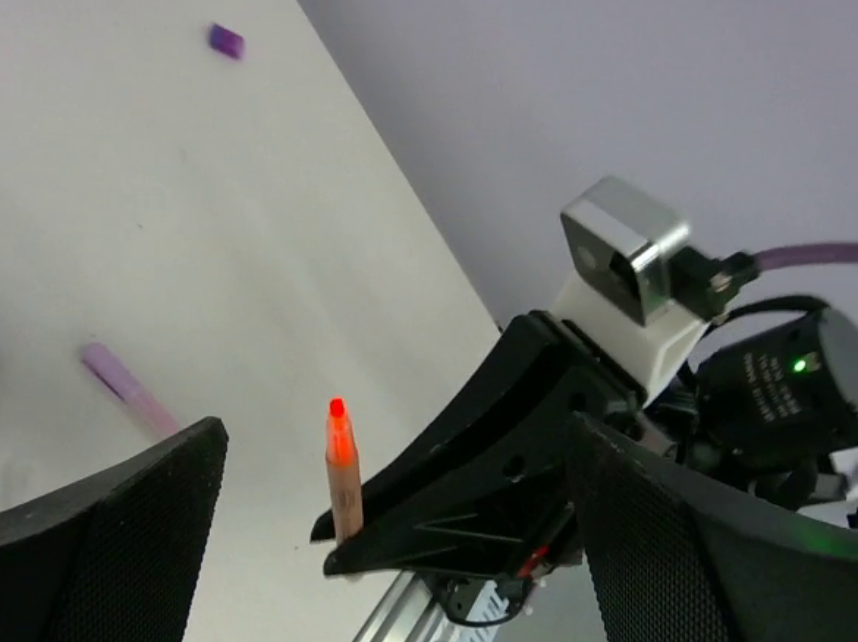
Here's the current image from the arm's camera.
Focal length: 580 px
**Looking from the camera, where would a wedge on the orange pen near (341, 443) stop it from drifting sideways into the pink pen near (97, 355), left or right?**
left

**Working left-to-right across the frame, which of the orange pen near (341, 443) and the pink pen near (97, 355) gets handled last, the pink pen near (97, 355) or the orange pen near (341, 443)?**
the orange pen

